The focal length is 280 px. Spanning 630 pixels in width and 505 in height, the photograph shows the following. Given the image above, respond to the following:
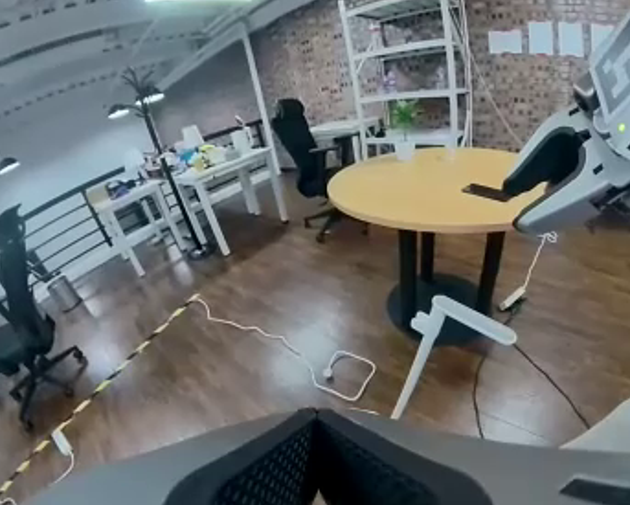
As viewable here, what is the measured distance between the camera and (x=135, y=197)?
7.299 ft

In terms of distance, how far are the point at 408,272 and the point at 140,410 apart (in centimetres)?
147.3

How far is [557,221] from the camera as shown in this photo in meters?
0.186

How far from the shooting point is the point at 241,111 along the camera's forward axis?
4722 mm

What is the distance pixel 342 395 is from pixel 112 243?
3438 millimetres

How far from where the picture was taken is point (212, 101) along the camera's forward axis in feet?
16.793

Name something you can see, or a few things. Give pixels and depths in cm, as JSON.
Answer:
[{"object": "dustpan", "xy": [471, 316], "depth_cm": 34.3}]

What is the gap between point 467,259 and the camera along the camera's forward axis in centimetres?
171.1

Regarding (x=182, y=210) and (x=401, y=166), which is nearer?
(x=401, y=166)

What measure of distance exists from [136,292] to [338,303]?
5.847ft

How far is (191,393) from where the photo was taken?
1206mm

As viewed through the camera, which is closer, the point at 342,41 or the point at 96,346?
the point at 96,346

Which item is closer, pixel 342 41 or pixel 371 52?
pixel 371 52

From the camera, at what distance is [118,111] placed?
15.842 feet

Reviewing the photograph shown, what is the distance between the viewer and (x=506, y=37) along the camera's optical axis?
1890mm

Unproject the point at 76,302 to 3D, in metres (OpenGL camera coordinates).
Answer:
(-2.313, -0.457, -2.156)

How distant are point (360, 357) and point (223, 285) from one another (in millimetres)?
1217

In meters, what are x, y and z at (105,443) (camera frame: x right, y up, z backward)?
(-1.021, -0.918, -0.972)
